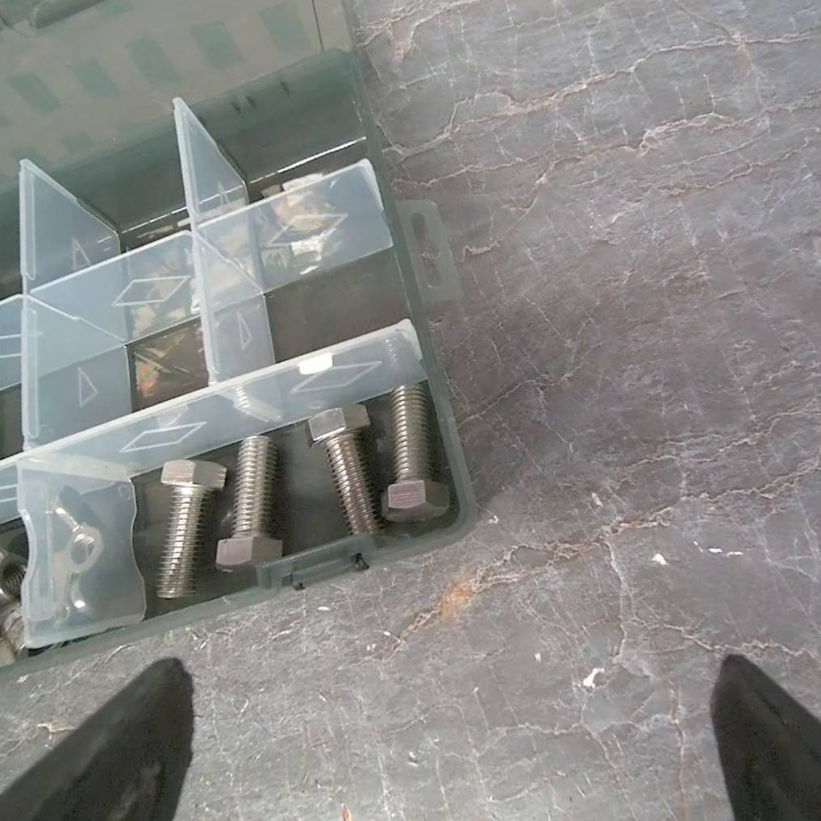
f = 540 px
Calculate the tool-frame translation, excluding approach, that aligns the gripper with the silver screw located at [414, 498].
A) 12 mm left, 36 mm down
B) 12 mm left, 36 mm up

A

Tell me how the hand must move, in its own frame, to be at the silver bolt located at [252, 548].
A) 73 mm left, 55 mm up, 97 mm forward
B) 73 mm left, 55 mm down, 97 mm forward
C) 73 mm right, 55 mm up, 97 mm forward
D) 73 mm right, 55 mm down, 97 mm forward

B

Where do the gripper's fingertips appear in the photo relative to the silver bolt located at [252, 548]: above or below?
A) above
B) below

B

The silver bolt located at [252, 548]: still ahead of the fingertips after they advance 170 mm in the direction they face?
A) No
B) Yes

A

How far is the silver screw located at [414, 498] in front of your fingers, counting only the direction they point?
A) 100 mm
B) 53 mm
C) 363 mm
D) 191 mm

A

